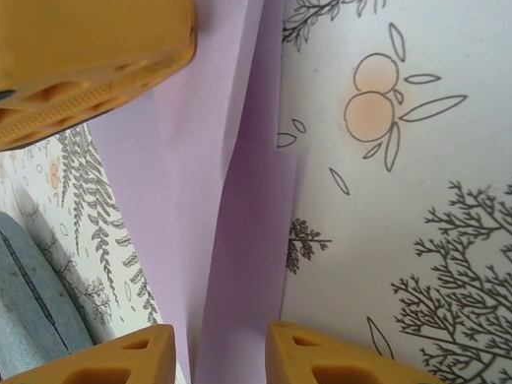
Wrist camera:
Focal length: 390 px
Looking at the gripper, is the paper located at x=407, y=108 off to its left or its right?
Right.
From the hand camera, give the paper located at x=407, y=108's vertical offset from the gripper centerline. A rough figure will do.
Up 6 cm.
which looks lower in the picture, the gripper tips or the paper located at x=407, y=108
The gripper tips.
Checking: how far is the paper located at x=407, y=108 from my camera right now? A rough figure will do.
7 cm.
